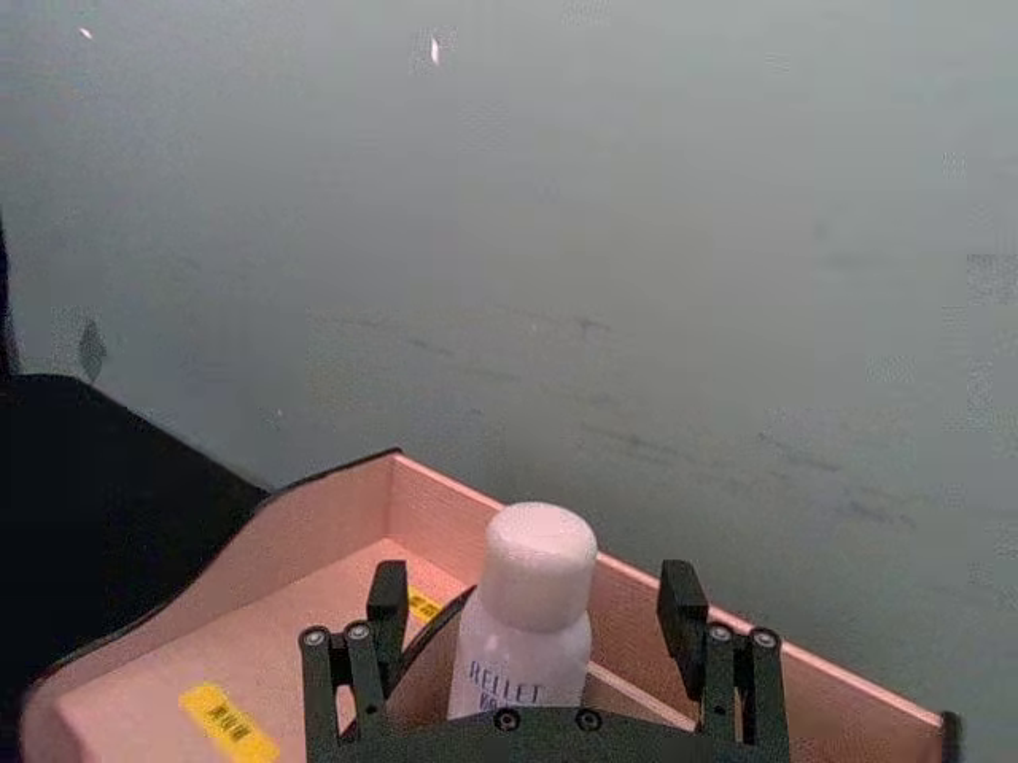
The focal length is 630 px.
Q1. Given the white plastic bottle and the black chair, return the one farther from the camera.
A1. the black chair

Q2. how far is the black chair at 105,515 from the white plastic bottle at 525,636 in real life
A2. 450 mm

